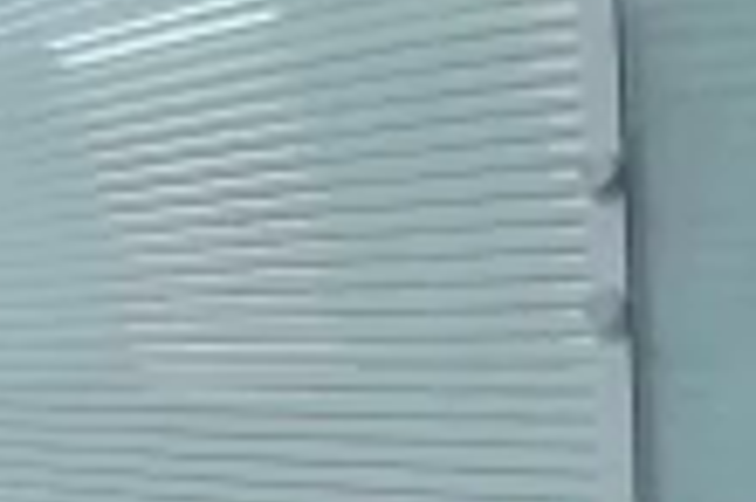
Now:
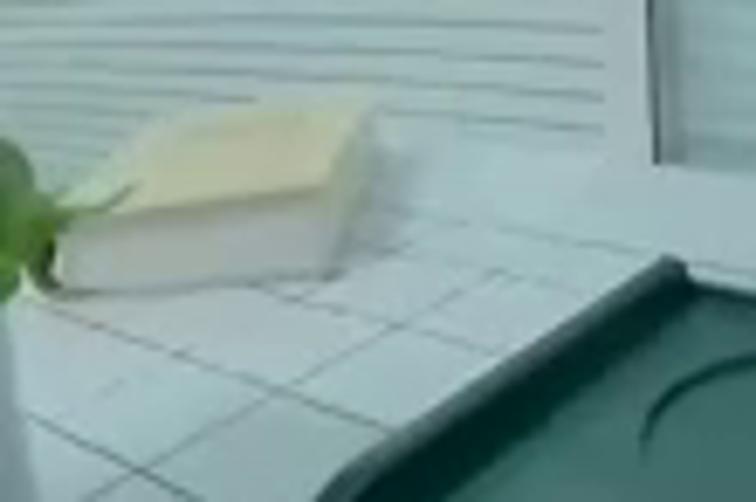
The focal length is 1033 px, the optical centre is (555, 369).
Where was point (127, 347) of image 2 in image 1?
out of view
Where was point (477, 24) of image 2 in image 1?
out of view
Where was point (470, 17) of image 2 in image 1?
out of view
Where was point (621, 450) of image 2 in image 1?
out of view
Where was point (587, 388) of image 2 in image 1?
out of view
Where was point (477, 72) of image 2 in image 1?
out of view
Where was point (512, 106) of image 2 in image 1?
out of view
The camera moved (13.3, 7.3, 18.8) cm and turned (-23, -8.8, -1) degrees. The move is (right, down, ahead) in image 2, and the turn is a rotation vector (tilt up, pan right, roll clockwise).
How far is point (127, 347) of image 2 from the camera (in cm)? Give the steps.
In image 1: out of view, so can't triangulate
Depth by eye: about 44.1 cm
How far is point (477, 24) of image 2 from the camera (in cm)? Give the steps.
In image 1: out of view, so can't triangulate
Depth by eye: about 66.4 cm
